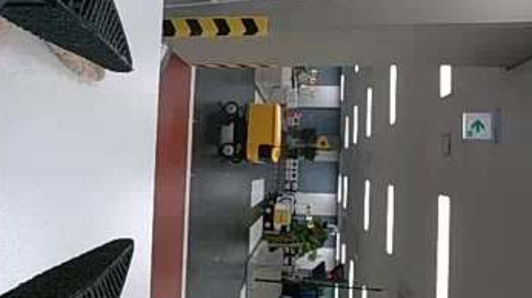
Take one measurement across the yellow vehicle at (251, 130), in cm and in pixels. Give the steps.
Real span ≈ 70.0 cm
Edge pixels: (250, 160), (253, 104)
Span in pixels = √((253 - 250)² + (160 - 104)²) = 56 px
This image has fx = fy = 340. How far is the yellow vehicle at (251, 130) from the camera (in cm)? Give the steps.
Distance from the camera = focal length · real span / span in pixels = 340 · 70.0 / 56 = 425.0 cm
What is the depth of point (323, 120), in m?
10.984
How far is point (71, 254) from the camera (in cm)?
40.5
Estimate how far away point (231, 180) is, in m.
4.949
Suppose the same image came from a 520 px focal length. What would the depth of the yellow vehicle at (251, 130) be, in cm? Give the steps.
Distance from the camera = focal length · real span / span in pixels = 520 · 70.0 / 56 = 650.0 cm
